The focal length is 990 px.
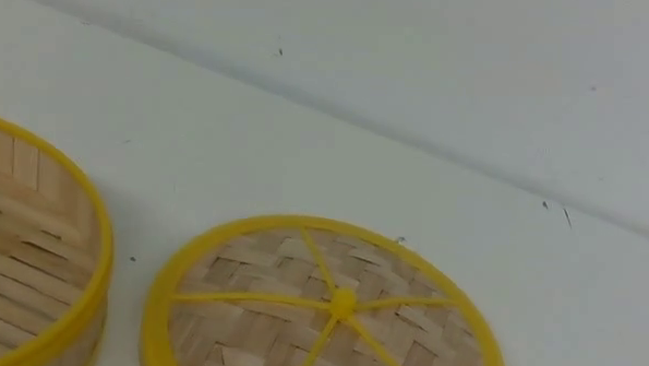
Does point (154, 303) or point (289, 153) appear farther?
point (289, 153)

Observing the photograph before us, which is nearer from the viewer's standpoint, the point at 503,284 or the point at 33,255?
the point at 33,255

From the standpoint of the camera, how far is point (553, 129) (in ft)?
2.509

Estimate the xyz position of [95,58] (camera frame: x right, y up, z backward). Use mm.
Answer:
(-181, 98, -792)

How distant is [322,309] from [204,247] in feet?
0.293

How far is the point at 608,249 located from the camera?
2.482 ft

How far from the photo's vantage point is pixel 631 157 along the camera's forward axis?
75.8 cm

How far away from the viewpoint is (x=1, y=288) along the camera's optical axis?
0.535m

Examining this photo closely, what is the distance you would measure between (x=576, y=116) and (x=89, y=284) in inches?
16.13

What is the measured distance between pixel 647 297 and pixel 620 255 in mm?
46

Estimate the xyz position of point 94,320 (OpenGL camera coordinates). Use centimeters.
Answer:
(-12.0, -7.2, -51.3)

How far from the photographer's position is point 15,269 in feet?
1.801

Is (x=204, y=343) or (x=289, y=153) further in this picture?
(x=289, y=153)

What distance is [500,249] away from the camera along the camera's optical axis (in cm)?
72.3

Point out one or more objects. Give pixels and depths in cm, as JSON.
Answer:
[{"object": "lid", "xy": [329, 359], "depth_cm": 54.8}]

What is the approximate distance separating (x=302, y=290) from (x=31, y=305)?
154 mm

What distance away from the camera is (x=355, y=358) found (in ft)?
1.817

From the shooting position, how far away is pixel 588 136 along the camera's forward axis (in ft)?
2.487
